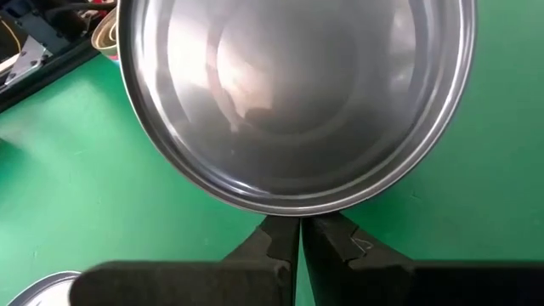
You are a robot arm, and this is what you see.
**How much distance separates the camera from the spot at pixel column 259, row 229, in millimeters? Use a full sentence.**
The range from the camera to the spot at pixel column 259, row 229 is 73mm.

**So how far away from us is the spot at pixel column 461, row 213 in this picture, in millimeters? Use a full sentence.**
The spot at pixel column 461, row 213 sits 117mm from the camera.

**Answer this for the image: the spot at pixel column 523, row 73 closer to the camera than the spot at pixel column 385, row 70? (yes/no)**
no

**How far is the spot at pixel column 507, row 116 from where the picture was taken, in millimeters? Use a full sentence.**
Looking through the camera, the spot at pixel column 507, row 116 is about 132mm away.

**Quick check: how far is the spot at pixel column 34, row 212 from the spot at pixel column 514, row 273, in millimeters? Use a full sentence.**
A string stretched from the spot at pixel column 34, row 212 to the spot at pixel column 514, row 273 would measure 298mm.

